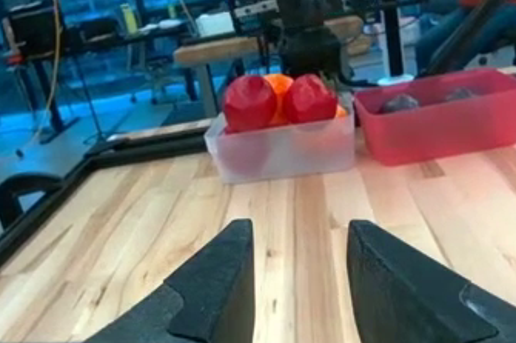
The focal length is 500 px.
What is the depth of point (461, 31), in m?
0.695
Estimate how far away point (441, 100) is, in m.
0.657
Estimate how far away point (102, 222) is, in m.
0.599
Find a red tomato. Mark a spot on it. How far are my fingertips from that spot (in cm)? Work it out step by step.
Where the fingertips would meet: at (300, 246), depth ≈ 11.0 cm
Red tomato: at (251, 97), depth ≈ 58.0 cm
Ahead = object depth − fingertip depth = 58.0 − 11.0 = 47.0 cm
Right of the fingertips ≈ -1.3 cm
Down from the fingertips ≈ -9.0 cm
Straight-line distance = √(ahead² + right² + down²) = √(47.0² + (-1.3)² + (-9.0)²) = 47.9 cm
